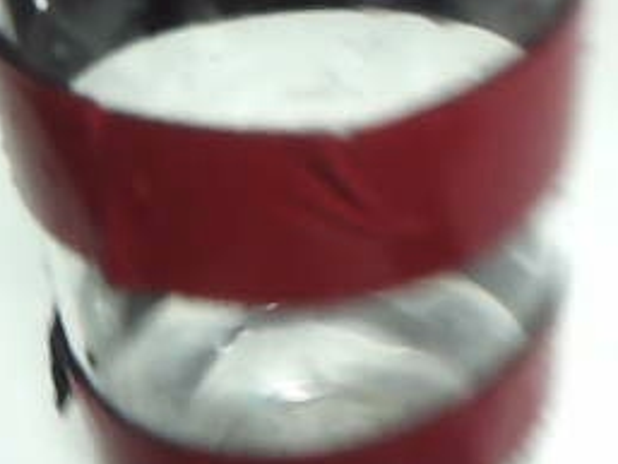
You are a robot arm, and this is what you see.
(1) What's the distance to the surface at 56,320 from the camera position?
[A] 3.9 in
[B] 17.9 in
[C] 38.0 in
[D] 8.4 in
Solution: [D] 8.4 in
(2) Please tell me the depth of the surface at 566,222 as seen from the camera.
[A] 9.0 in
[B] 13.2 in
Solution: [A] 9.0 in
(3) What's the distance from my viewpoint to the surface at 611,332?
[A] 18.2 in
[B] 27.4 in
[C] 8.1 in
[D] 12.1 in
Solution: [C] 8.1 in
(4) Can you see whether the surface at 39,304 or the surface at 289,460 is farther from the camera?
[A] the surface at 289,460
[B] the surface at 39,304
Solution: [B] the surface at 39,304
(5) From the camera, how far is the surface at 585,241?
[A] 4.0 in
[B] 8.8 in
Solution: [B] 8.8 in
